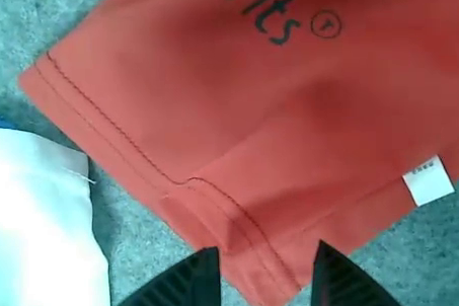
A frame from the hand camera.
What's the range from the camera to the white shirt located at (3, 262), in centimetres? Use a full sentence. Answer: The estimated depth of the white shirt located at (3, 262) from the camera is 19.1 centimetres.
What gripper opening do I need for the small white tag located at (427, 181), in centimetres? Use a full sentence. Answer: Edge to edge, the small white tag located at (427, 181) spans 1.6 centimetres.
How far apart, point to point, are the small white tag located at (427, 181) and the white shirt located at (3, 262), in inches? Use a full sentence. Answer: The white shirt located at (3, 262) lies at a distance from the small white tag located at (427, 181) of about 7.0 inches.
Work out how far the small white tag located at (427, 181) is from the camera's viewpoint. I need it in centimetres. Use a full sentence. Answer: In camera coordinates, the small white tag located at (427, 181) has a depth of 18.7 centimetres.
